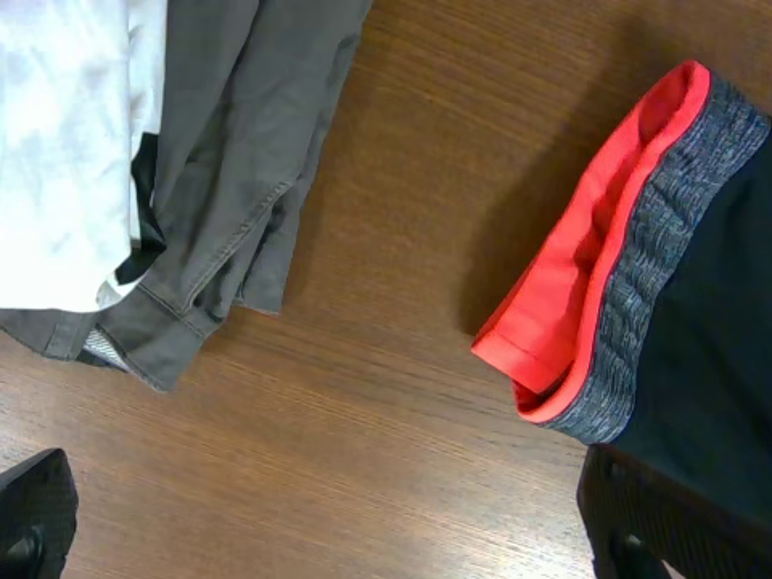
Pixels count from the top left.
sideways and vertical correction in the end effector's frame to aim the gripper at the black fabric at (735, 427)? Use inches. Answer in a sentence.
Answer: It's 9.2 inches to the right and 5.1 inches down in the gripper's frame.
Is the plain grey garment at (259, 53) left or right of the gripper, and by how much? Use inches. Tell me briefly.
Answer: 1.3 inches to the left.
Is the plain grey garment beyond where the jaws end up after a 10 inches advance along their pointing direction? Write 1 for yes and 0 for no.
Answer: 0
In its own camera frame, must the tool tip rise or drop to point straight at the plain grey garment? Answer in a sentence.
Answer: Move up in the image.
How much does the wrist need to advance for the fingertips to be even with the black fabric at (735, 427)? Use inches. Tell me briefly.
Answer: About 6.4 inches.
